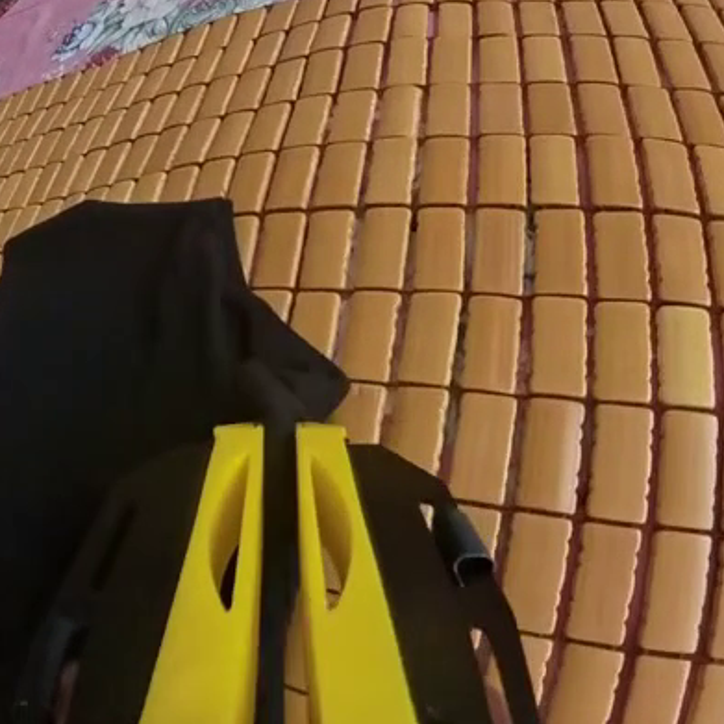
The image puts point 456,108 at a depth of 22 cm.
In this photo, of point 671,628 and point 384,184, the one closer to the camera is point 671,628.
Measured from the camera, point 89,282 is 22 cm away.
